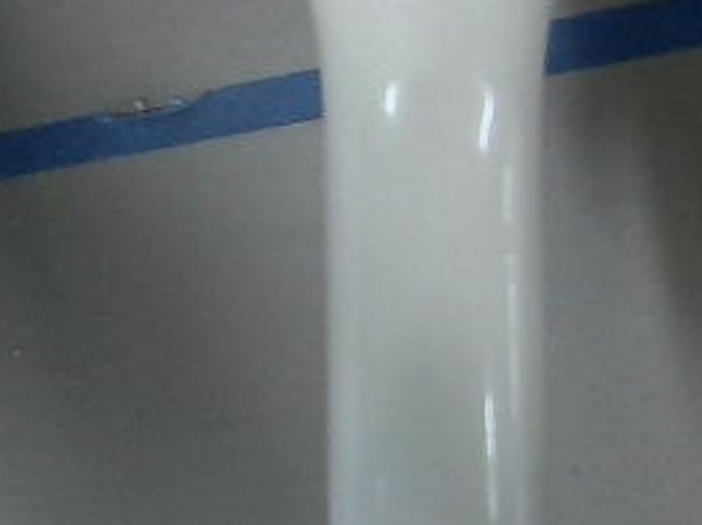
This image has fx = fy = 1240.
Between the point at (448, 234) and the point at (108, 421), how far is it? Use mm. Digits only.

168

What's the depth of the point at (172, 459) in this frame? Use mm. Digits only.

279

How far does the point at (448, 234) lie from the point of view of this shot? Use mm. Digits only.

129

